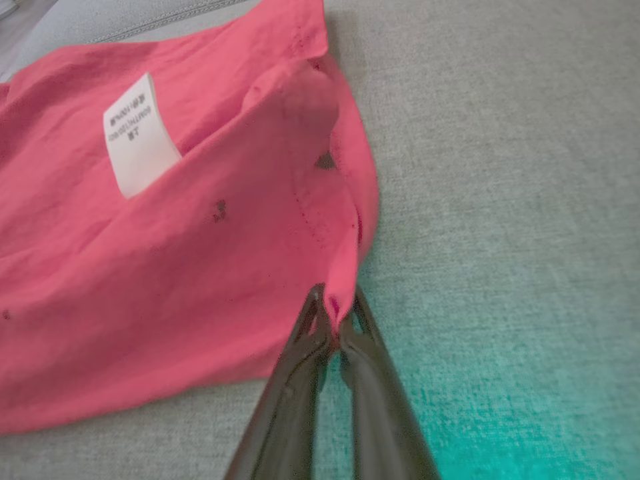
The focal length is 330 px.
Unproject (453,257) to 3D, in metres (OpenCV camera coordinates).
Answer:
(0.043, 0.006, 0.105)

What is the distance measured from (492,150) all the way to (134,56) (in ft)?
0.742

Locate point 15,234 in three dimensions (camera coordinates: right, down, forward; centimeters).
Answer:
(-13.9, -0.3, 15.0)

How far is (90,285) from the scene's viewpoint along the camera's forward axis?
0.105 m

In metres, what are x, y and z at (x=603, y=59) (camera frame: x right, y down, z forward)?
(0.125, -0.080, 0.142)

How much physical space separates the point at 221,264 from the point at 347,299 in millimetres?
46

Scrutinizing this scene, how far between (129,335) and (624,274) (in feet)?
0.514

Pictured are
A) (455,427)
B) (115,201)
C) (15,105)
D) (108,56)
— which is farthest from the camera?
(108,56)

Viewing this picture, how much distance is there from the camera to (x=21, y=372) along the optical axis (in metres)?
0.109

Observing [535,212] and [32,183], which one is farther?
[32,183]

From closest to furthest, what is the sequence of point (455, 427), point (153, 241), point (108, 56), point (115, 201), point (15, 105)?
point (455, 427) → point (153, 241) → point (115, 201) → point (15, 105) → point (108, 56)

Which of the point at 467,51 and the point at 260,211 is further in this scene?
the point at 467,51

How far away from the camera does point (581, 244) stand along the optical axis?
0.098 m

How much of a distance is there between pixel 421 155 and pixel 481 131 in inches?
1.04

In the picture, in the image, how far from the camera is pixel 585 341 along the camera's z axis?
0.084m

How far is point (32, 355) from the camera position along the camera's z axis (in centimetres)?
10.9

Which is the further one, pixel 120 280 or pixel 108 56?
pixel 108 56

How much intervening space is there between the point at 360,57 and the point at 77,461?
8.24 inches

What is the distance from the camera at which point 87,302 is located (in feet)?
0.349

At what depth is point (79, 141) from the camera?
0.172 m

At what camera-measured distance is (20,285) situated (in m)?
0.132

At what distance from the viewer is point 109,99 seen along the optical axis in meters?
0.193

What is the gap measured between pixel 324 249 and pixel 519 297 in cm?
6.2
